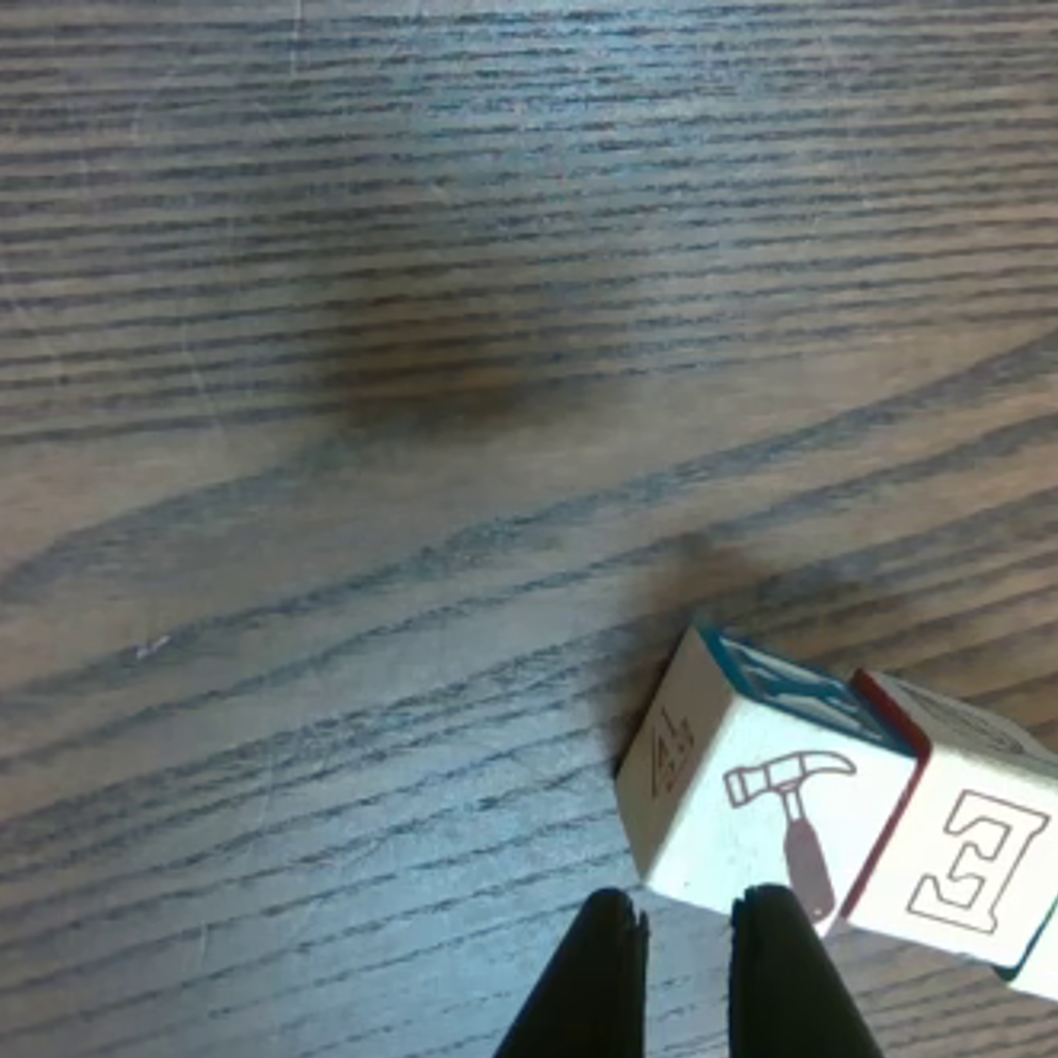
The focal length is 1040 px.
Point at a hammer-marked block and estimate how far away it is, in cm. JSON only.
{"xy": [765, 771], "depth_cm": 13.6}
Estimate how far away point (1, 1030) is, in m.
0.159
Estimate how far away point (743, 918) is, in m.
0.086
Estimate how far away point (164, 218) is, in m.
0.131
